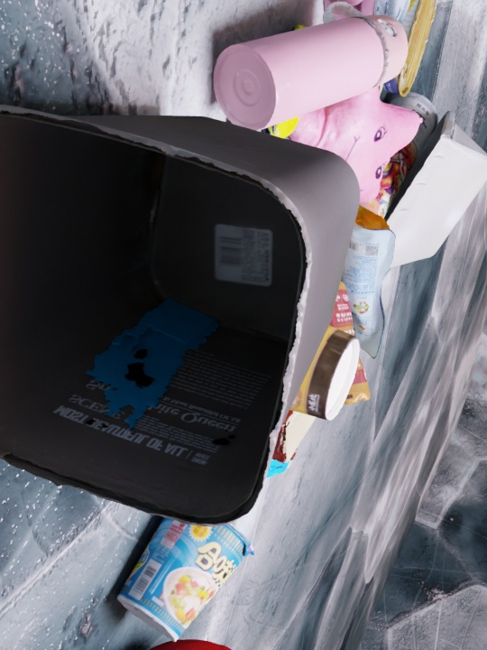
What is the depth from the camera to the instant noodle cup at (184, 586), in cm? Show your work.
Edges: (229, 524), (146, 622)
Physical span across the view ≈ 12.4 cm
Span in pixels = √((229 - 146)² + (622 - 524)²) = 128 px
Focal length ≈ 830 px
Distance from the camera = focal length × physical span / span in pixels = 830 × 12.4 / 128 = 80.4 cm
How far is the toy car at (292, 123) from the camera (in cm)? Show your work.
Edges: (305, 26), (272, 136)
Physical span across the view ≈ 10.4 cm
Span in pixels = √((305 - 272)² + (136 - 26)²) = 115 px
Distance from the camera = focal length × physical span / span in pixels = 830 × 10.4 / 115 = 75.1 cm
